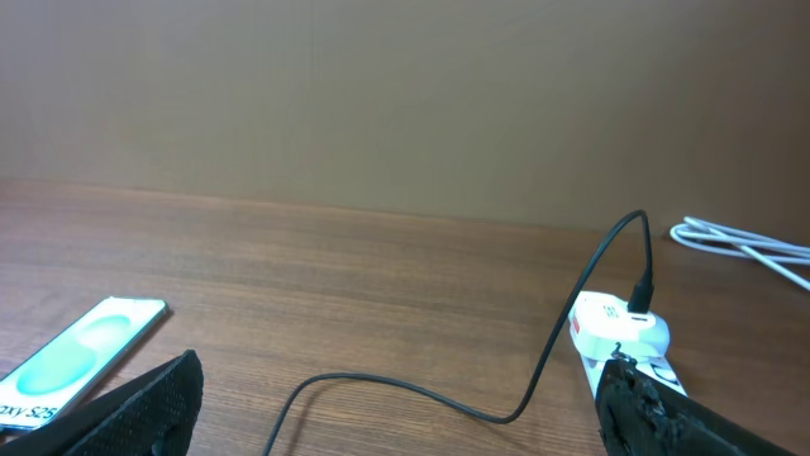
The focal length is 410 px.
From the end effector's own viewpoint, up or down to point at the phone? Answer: down
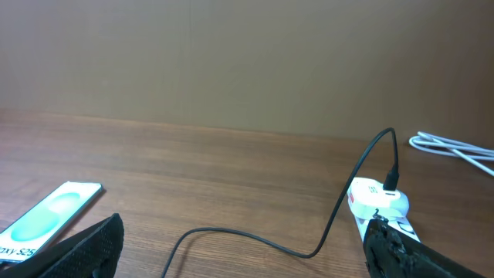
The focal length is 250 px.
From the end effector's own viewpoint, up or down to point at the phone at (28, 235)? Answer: down
